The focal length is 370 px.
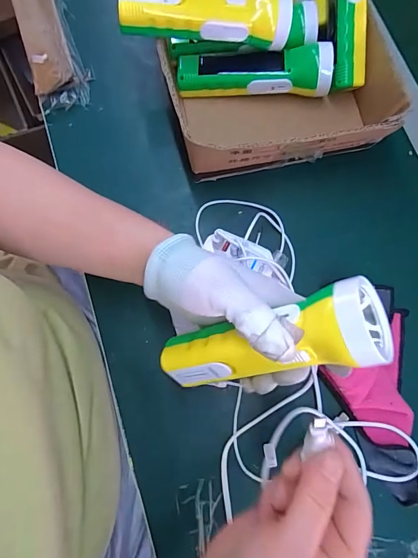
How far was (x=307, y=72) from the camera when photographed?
1.249ft

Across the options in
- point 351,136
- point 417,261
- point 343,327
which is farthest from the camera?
point 417,261

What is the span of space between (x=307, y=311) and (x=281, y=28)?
0.991 feet

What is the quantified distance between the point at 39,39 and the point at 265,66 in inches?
10.31

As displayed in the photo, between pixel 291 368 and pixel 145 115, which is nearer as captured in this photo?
pixel 291 368

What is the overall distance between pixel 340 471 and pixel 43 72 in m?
0.484

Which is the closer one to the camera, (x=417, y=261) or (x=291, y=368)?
(x=291, y=368)

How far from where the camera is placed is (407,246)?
411 millimetres

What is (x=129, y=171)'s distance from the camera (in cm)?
41.7

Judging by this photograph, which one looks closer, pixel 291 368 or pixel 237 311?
pixel 237 311

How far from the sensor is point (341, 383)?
348 millimetres

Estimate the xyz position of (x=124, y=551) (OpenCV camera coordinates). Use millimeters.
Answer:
(-82, 261, 368)

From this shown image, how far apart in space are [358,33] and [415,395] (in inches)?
15.08

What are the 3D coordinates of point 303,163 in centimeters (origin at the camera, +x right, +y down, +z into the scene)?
(10.8, -13.4, 41.2)

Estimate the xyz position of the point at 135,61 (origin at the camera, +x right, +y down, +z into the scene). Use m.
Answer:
(-0.091, -0.271, 0.440)

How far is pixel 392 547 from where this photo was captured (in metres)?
0.343

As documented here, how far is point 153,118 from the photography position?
42.0 cm

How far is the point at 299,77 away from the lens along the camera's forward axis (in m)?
0.385

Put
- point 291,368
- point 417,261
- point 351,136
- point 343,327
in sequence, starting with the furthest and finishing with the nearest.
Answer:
point 417,261
point 351,136
point 291,368
point 343,327

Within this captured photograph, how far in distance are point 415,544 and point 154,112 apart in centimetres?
50.7

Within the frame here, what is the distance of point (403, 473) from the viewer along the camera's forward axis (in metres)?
0.341

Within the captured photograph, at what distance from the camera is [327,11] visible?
39.9 cm

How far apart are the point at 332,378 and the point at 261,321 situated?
6.68 inches
